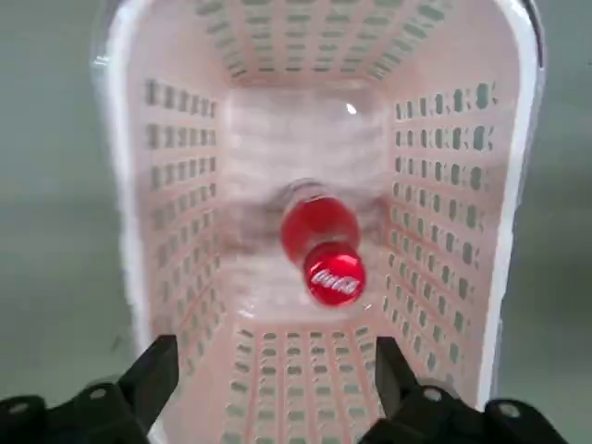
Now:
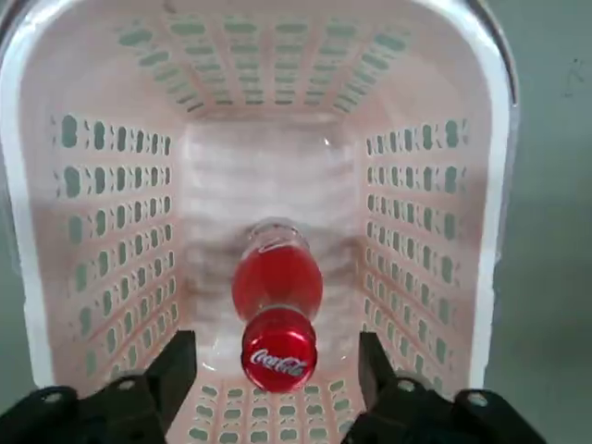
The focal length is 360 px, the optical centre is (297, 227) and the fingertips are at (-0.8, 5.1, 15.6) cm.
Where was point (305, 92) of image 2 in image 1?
[344, 60]
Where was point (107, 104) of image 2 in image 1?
[177, 68]
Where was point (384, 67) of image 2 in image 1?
[422, 35]
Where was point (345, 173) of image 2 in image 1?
[374, 137]
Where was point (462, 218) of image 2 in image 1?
[489, 170]
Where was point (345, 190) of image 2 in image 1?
[373, 153]
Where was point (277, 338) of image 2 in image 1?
[334, 262]
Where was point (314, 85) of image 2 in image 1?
[353, 53]
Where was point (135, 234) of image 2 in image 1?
[192, 188]
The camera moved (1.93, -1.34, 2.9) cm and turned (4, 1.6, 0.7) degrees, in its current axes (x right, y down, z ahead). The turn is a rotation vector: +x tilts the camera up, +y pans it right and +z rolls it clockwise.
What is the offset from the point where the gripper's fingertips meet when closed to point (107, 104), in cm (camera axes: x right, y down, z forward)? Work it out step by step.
Same point in image 1: (177, 68)
Lens distortion: small
Without the rotation = (177, 68) rotated by (-4, -1.6, -0.7) degrees = (167, 97)
Shift in x = 167 - 107 = 60 px
Pixels from centre = 167 - 297 = -130 px
Depth = (focal length * move right - pixels from centre * move ahead) / shift = (360 * 1.93 - (-130) * 2.9) / 60 = (694.8 - (-377)) / 60 = 1071.8 / 60 = 17.9 cm
Right of the camera: about -9.6 cm
Down from the camera: about -6.2 cm
Offset = (right, down, depth) - fingertips = (-9.6, -6.2, 17.9) - (-0.8, 5.1, 15.6) = (-8.8, -11.3, 2.3) cm
Between the fingers? no
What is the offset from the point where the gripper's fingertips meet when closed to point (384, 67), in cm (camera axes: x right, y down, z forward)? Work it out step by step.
Same point in image 1: (422, 35)
Lens distortion: small
Without the rotation = (422, 35) rotated by (-4, -1.6, -0.7) degrees = (405, 66)
Shift in x = 405 - 384 = 21 px
Pixels from centre = 405 - 297 = 108 px
Depth = (focal length * move right - pixels from centre * move ahead) / shift = (360 * 1.93 - 108 * 2.9) / 21 = (694.8 - 313.2) / 21 = 381.6 / 21 = 18.2 cm
Right of the camera = (x - centre x) * depth / focal length = (384 - 297) * 18.2 / 360 = 4.4 cm
Down from the camera = (y - centre y) * depth / focal length = (67 - 227) * 18.2 / 360 = -8.1 cm
Offset = (right, down, depth) - fingertips = (4.4, -8.1, 18.2) - (-0.8, 5.1, 15.6) = (5.2, -13.2, 2.6) cm
Between the fingers? no
